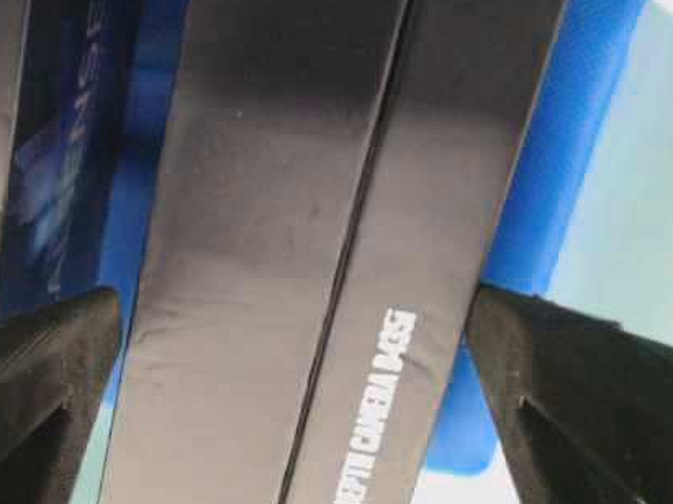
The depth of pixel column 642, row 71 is 21.8cm.
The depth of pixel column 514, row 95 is 14.5cm.
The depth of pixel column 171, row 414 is 16.7cm.
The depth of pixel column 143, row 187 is 25.4cm.
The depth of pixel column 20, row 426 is 11.0cm.
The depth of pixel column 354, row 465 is 17.1cm.
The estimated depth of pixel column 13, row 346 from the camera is 11.9cm.
